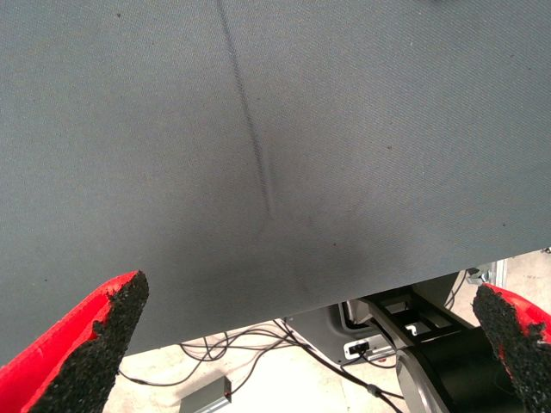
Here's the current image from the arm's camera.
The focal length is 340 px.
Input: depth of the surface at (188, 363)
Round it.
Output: 116 centimetres
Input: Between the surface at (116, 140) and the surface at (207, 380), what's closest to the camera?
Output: The surface at (116, 140)
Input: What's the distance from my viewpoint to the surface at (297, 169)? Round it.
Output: 17 centimetres
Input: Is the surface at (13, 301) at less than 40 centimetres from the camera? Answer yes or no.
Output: Yes
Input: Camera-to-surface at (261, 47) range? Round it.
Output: 15 centimetres
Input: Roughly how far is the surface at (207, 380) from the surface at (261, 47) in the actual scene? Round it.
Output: 126 centimetres
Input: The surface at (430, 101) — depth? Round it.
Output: 17 centimetres
